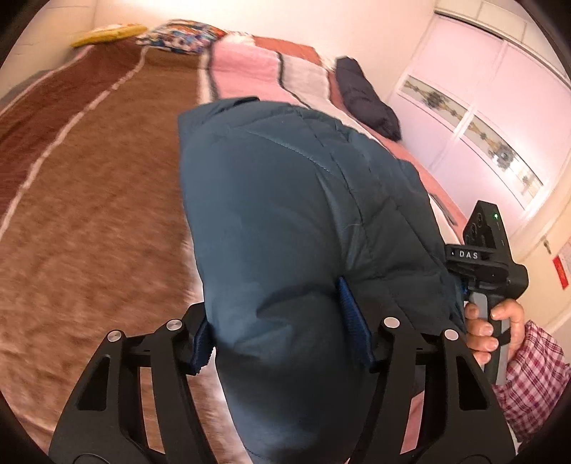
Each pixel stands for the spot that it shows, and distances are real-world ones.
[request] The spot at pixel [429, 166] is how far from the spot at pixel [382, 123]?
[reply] about 109.4 cm
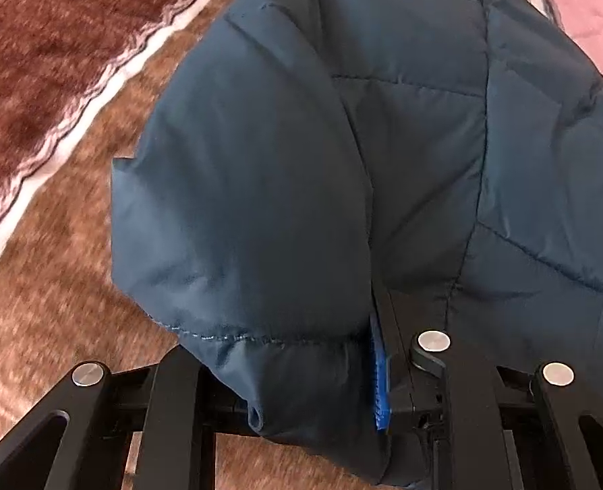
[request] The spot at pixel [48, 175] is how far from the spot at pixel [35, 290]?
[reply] about 5.9 cm
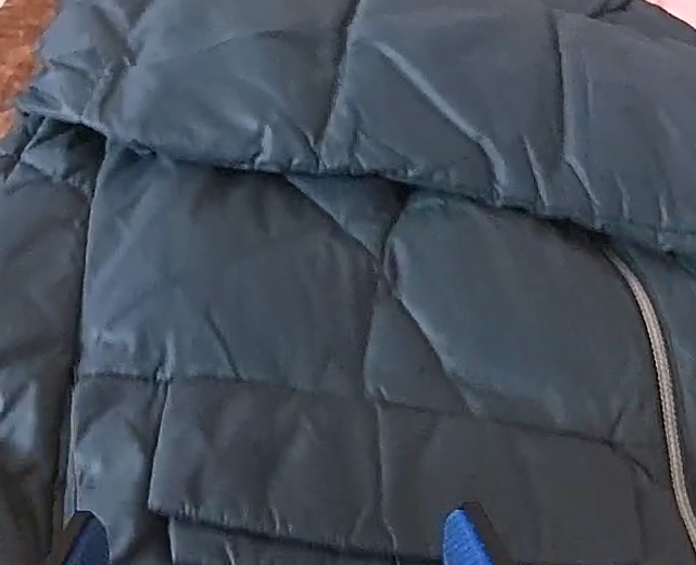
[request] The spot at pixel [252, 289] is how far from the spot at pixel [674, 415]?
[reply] about 15.1 cm
